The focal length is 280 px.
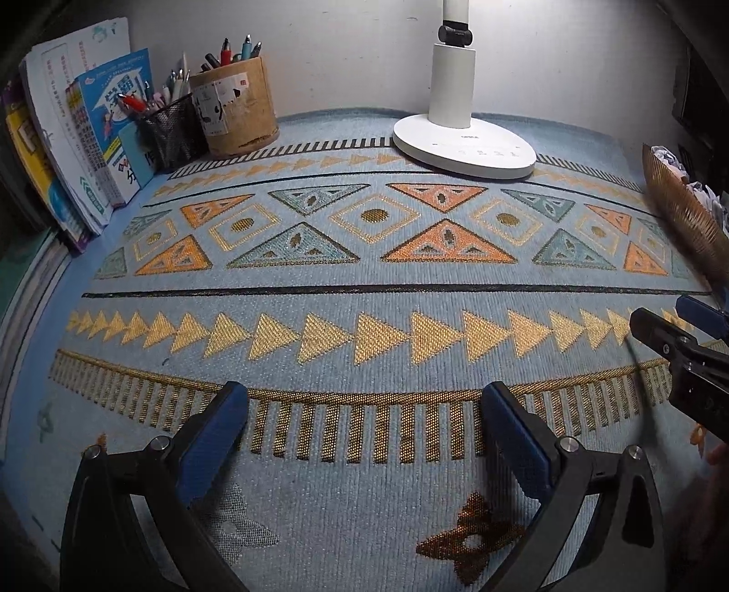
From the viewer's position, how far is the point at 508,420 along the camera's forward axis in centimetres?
8.3

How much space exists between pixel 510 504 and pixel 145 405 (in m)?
0.186

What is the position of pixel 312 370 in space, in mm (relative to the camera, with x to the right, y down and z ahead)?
(-22, 30, 125)

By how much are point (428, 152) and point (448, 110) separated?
9.1 cm

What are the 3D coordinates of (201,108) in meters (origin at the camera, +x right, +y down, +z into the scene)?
(-0.185, -0.227, 0.226)

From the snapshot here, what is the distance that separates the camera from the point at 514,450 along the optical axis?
0.251ft

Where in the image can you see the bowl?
(684, 214)

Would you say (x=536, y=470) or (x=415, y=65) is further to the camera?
(x=415, y=65)

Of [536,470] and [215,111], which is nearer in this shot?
[536,470]

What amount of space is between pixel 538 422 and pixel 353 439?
0.072 meters

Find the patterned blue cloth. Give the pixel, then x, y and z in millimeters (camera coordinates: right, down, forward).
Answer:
(318, 301), at (-23, -1, 148)

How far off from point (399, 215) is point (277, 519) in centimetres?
19.1

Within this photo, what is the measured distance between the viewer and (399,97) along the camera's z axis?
295 mm

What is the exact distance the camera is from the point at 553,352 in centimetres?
12.0

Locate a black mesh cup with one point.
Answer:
(170, 130)

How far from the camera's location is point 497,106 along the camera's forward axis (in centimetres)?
28.3

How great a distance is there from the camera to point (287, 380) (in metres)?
0.123

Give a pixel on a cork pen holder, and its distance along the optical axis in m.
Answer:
(237,109), 0.234 m

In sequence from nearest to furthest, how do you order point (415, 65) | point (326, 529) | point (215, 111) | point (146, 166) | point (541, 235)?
point (326, 529), point (541, 235), point (215, 111), point (415, 65), point (146, 166)

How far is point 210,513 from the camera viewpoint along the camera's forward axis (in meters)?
0.084

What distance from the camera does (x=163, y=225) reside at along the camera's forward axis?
0.213 m
